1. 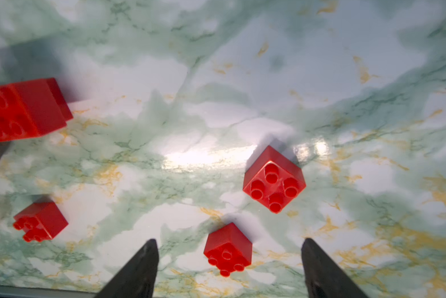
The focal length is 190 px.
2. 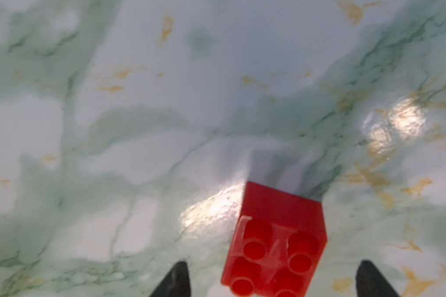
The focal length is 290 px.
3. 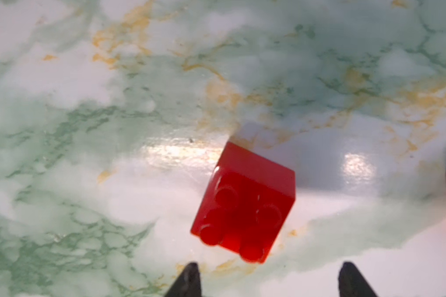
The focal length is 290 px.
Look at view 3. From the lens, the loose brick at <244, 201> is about 10.6 centimeters away.
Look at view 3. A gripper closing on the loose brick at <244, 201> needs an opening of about 3.0 centimeters.
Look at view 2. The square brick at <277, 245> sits 10.2 centimeters from the camera.
